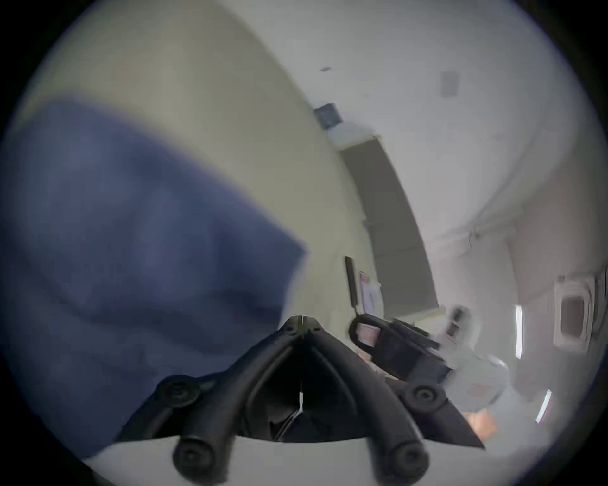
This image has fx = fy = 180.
Prompt: How far does the camera sit from point (430, 299)? Round it.
Response: 67 cm

Prompt: How far does the camera sit from point (395, 152)? Round it.
Response: 124 cm

Prompt: How far does the camera sit from point (165, 299)? Round it.
Response: 9 cm

Prompt: How far does the camera sit from point (359, 171)? Round it.
Response: 101 cm

Prompt: How far does the camera sit from point (228, 156)? Round it.
Response: 18 cm

Prompt: How far does the camera sit from point (271, 173)? Round it.
Response: 25 cm

